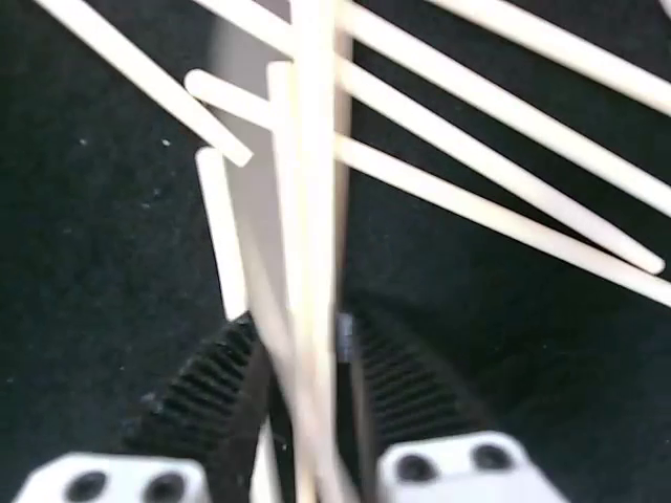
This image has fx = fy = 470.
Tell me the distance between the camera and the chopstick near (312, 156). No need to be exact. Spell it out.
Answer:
One hundred five millimetres
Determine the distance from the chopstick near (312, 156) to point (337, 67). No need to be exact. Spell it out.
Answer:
Nineteen millimetres
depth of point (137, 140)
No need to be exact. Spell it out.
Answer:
One hundred three millimetres
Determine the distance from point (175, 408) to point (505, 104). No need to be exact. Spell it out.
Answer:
Ninety-four millimetres
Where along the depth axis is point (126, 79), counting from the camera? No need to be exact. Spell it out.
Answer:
Ninety-nine millimetres
